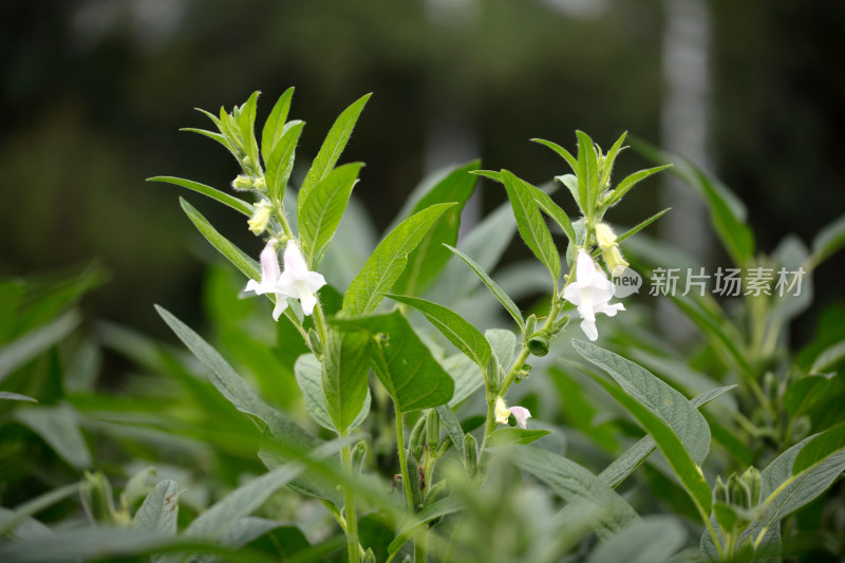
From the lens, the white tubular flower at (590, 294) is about 28cm away.
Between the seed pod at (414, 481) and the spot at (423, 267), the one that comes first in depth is the seed pod at (414, 481).
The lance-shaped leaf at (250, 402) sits 31cm from the camera.
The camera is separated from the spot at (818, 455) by 29cm.
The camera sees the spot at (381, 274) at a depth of 29cm.
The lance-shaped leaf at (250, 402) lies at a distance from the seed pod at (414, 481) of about 6cm.
